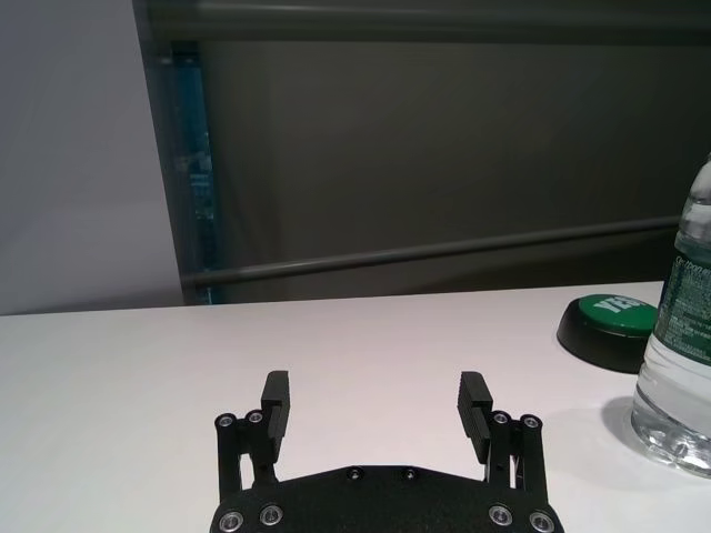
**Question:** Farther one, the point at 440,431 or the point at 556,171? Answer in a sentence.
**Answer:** The point at 556,171 is further.

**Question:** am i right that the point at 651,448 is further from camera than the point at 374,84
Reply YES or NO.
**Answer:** NO

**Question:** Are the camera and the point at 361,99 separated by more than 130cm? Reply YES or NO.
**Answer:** NO

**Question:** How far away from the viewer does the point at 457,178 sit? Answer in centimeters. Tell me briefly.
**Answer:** Somewhere near 91.4cm.

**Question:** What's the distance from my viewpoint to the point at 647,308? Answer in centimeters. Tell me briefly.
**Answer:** Depth: 36.5cm.

